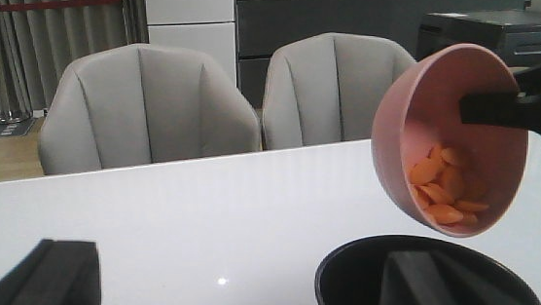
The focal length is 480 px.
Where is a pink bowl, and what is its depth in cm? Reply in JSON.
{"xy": [417, 115], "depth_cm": 39.5}
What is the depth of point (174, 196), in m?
0.771
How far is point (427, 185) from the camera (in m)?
0.381
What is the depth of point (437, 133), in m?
0.400
